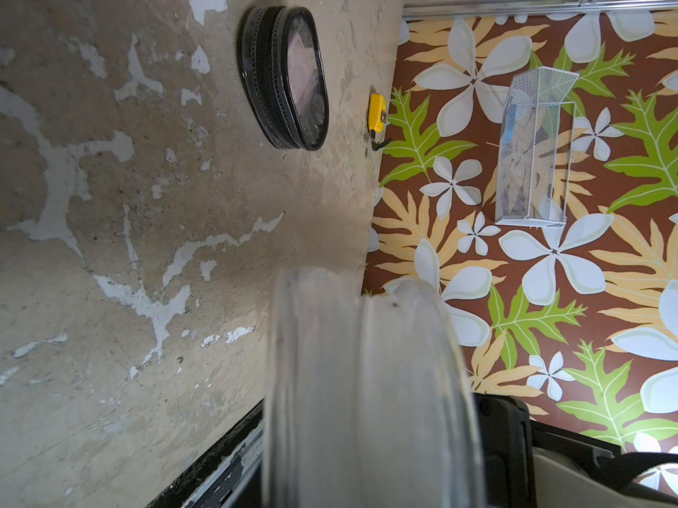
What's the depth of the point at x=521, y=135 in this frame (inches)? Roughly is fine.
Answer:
23
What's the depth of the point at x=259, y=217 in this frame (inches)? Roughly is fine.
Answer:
10
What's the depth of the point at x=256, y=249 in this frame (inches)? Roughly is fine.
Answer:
11
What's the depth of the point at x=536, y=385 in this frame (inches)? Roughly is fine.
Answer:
25
